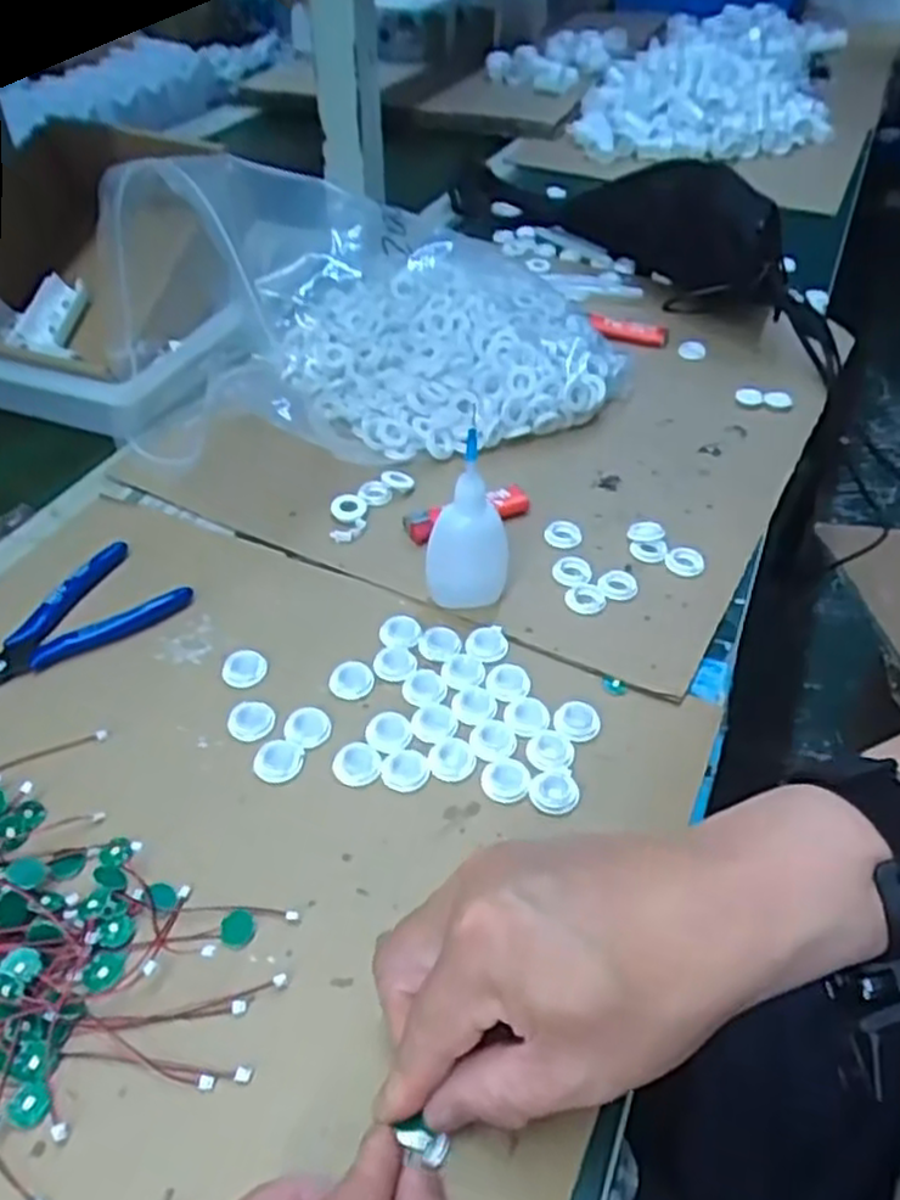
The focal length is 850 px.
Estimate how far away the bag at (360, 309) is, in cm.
61.0
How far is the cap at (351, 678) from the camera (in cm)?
44.5
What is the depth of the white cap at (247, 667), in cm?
45.2
